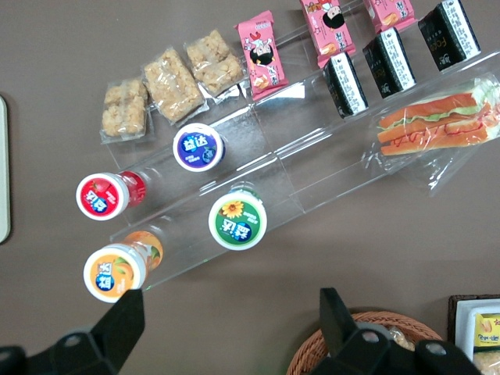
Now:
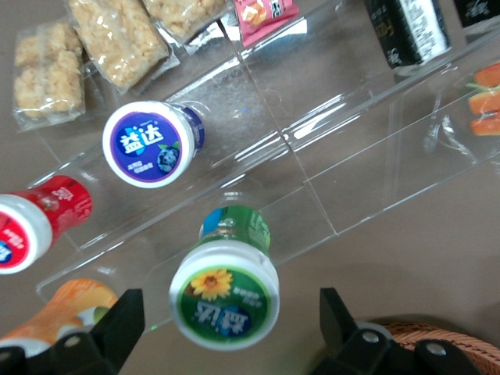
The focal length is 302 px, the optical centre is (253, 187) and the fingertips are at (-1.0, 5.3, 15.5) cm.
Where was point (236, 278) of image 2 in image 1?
[245, 206]
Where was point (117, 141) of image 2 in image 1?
[181, 143]
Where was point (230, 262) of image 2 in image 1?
[243, 198]
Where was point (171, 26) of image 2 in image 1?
[208, 86]
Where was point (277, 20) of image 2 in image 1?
[275, 87]
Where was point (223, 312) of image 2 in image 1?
[237, 225]
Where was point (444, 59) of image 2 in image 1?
[365, 113]
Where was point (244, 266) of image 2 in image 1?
[250, 200]
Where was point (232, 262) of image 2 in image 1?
[244, 197]
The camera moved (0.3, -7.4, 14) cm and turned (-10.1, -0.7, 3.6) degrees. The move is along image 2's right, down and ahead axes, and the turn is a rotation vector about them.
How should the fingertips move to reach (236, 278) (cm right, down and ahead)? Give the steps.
Match in image 1: (245, 206)
Lens distortion: small
With the camera's turn undone = (245, 206) rotated by (10.1, 0.7, -3.6) degrees = (248, 153)
Shift in y = 153 - 278 = -125 px
Pixels from centre = 153 - 187 = -34 px
Depth = (focal length * move down - pixels from centre * move ahead) / shift = (302 * (-7.4) - (-34) * 14) / (-125) = (-2234.8 - (-476)) / (-125) = -1758.8 / (-125) = 14.1 cm
Right of the camera = (x - centre x) * depth / focal length = (236 - 253) * 14.1 / 302 = -0.8 cm
Down from the camera = (y - centre y) * depth / focal length = (278 - 187) * 14.1 / 302 = 4.2 cm
From the fingertips = (right, down, depth) - fingertips = (-0.8, 4.2, 14.1) - (-1.0, 5.3, 15.5) = (0.2, -1.1, -1.4) cm
If I closed now, would that point be between the fingertips? maybe
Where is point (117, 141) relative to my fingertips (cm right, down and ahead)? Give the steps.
Match in image 1: (181, 143)
Lens distortion: small
With the camera's turn undone = (181, 143) rotated by (10.1, 0.7, -3.6) degrees = (178, 92)
Shift in x = 178 - 117 = 61 px
Pixels from centre = 178 - 253 = -75 px
Depth = (focal length * move right - pixels from centre * move ahead) / shift = (302 * 0.3 - (-75) * 14) / 61 = (90.6 - (-1050)) / 61 = 1140.6 / 61 = 18.7 cm
Right of the camera = (x - centre x) * depth / focal length = (117 - 253) * 18.7 / 302 = -8.4 cm
Down from the camera = (y - centre y) * depth / focal length = (141 - 187) * 18.7 / 302 = -2.8 cm
From the fingertips = (right, down, depth) - fingertips = (-8.4, -2.8, 18.7) - (-1.0, 5.3, 15.5) = (-7.4, -8.1, 3.2) cm
If I closed now, would that point be between the fingertips? no
